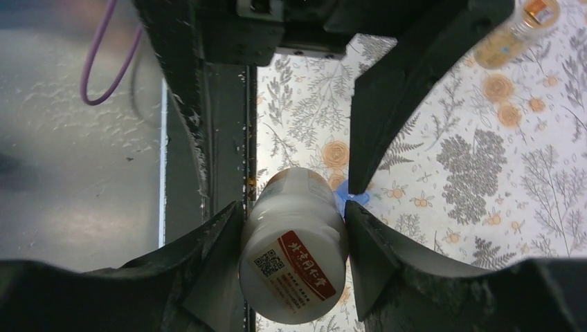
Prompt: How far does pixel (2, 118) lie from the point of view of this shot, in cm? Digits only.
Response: 47.8

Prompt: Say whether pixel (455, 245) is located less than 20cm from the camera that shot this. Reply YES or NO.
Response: NO.

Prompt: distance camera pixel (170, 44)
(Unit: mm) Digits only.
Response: 112

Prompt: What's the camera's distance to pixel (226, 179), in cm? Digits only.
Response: 43.4

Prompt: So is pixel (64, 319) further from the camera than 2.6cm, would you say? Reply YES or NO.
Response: YES.

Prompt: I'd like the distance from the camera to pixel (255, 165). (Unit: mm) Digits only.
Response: 434

